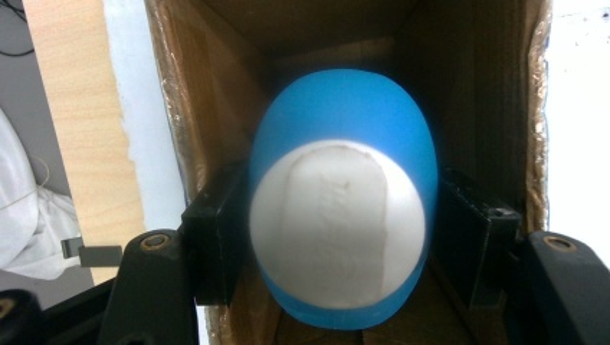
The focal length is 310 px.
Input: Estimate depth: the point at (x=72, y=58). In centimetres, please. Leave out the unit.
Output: 27.1
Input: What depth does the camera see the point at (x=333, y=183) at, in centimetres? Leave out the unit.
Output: 6.7
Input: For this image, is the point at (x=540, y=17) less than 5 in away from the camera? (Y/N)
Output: Y
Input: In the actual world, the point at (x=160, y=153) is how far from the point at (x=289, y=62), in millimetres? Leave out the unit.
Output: 134
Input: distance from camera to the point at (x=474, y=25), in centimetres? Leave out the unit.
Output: 11.3
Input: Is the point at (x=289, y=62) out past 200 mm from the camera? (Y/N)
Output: Y
